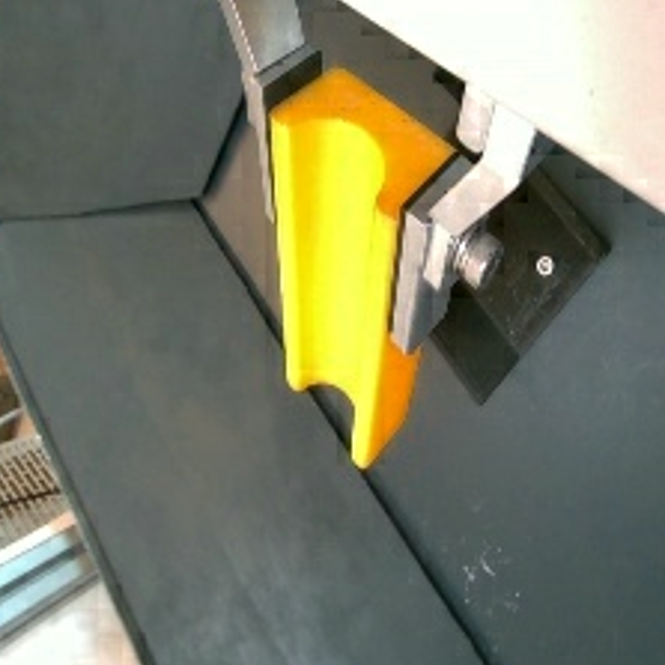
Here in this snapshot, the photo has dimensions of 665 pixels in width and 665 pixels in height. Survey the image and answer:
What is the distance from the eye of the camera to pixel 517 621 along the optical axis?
0.350 m

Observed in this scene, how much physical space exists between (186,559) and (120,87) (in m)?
0.314

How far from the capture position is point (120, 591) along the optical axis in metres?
0.373

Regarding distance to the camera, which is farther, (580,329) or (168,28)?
(168,28)

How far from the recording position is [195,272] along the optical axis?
17.75 inches

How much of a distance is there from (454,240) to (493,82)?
0.029m

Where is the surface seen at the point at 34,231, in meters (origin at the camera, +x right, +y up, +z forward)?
(-0.299, 0.076, 0.462)

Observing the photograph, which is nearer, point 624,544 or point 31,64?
point 624,544

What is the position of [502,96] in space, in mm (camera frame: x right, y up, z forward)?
(28, 29, 76)

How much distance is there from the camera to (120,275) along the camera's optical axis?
0.449m

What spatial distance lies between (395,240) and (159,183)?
0.399 meters

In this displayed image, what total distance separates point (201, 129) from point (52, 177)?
0.157 m

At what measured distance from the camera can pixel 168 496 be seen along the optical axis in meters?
0.390

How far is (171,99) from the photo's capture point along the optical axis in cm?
41.9

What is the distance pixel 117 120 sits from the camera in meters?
0.428

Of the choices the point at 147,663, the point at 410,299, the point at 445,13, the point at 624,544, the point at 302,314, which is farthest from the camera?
the point at 147,663

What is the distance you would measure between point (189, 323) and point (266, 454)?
0.120m

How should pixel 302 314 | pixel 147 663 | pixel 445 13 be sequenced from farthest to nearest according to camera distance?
pixel 147 663
pixel 302 314
pixel 445 13

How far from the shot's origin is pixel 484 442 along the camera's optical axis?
35.0 cm

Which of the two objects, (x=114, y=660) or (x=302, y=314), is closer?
(x=302, y=314)

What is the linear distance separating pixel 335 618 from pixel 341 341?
9.89 inches

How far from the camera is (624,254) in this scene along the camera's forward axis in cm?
29.0

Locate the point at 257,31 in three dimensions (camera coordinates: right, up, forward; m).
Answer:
(-0.020, 0.059, 0.123)
